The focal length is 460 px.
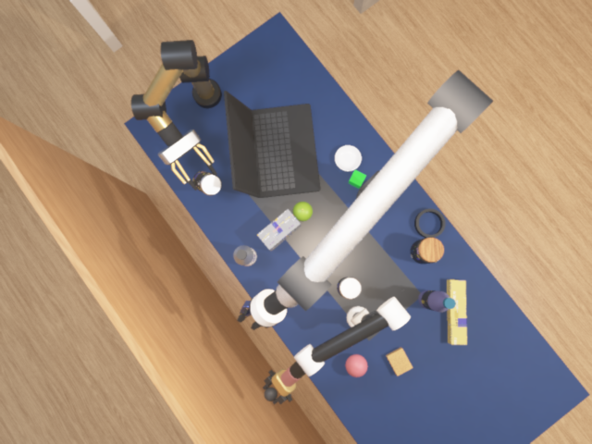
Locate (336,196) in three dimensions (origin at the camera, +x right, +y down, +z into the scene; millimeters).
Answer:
(133, -84, 1500)

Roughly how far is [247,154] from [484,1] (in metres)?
1.68

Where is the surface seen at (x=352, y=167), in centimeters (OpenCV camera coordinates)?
(18.7, -17.8, 149.9)

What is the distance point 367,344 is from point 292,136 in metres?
0.72

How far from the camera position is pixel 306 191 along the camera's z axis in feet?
4.90

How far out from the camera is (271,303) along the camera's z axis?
1.07 meters

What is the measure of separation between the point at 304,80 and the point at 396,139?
82.8 centimetres

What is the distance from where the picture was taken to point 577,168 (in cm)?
219.4

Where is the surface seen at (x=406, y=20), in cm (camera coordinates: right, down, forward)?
(56.1, -102.1, 231.0)

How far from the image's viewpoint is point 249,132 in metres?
1.48

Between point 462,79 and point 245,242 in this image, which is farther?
point 245,242

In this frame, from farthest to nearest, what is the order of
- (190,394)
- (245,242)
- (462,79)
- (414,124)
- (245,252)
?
(414,124)
(245,242)
(245,252)
(190,394)
(462,79)

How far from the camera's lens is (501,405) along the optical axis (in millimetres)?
1407

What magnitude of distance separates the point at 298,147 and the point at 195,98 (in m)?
0.38

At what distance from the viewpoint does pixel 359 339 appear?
44.20 inches

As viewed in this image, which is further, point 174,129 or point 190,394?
point 174,129

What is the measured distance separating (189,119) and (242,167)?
1.021 ft

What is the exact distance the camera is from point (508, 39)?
2.28 m

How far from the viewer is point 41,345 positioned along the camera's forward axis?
2.15m

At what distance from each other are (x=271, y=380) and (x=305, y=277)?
0.47m

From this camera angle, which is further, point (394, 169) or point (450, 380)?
point (450, 380)

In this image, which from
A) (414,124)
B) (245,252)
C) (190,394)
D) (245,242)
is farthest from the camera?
(414,124)

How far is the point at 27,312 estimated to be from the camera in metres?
2.18
